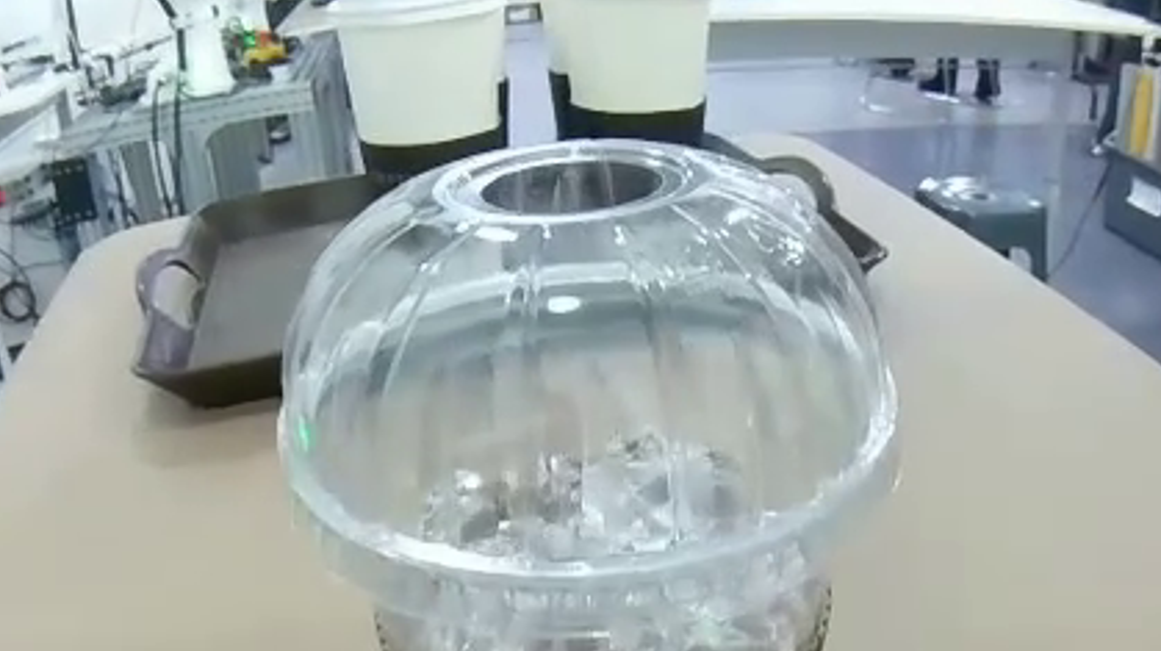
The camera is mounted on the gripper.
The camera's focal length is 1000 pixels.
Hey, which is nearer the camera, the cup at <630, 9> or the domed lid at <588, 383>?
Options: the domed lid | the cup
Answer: the domed lid
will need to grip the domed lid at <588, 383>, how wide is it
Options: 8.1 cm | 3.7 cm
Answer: 8.1 cm
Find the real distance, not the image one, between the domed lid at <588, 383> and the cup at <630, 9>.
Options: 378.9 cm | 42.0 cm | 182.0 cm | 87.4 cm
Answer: 42.0 cm
